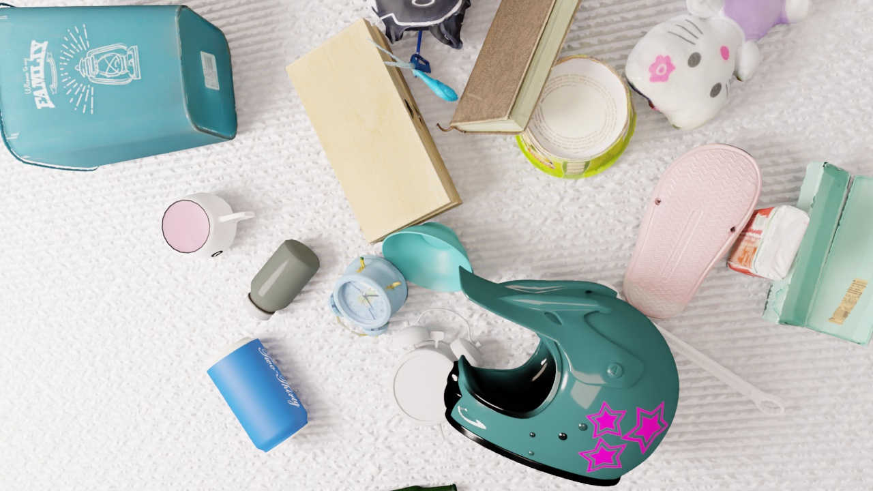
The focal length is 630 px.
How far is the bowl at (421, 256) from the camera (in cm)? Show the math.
Opposite edges: (382, 255), (468, 255)
True span across the line of sight: about 10.7 cm
Span in pixels = 468 - 382 = 86 px
Distance = focal length * true span / span in pixels = 630 * 10.7 / 86 = 78.4 cm
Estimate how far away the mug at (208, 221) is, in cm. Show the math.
Opposite edges: (162, 217), (254, 216)
True span across the line of sight: about 12.4 cm
Span in pixels = sqrt((254 - 162)^2 + (217 - 216)^2) = 92 px
Distance = focal length * true span / span in pixels = 630 * 12.4 / 92 = 84.9 cm
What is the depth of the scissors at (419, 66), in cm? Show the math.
Opposite edges: (369, 40), (457, 94)
True span across the line of sight: about 12.4 cm
Span in pixels = sqrt((457 - 369)^2 + (94 - 40)^2) = 103 px
Distance = focal length * true span / span in pixels = 630 * 12.4 / 103 = 75.8 cm
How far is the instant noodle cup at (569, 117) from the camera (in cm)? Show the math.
Opposite edges: (611, 66), (552, 176)
True span across the line of sight: about 14.5 cm
Span in pixels = sqrt((611 - 552)^2 + (176 - 66)^2) = 125 px
Distance = focal length * true span / span in pixels = 630 * 14.5 / 125 = 73.1 cm
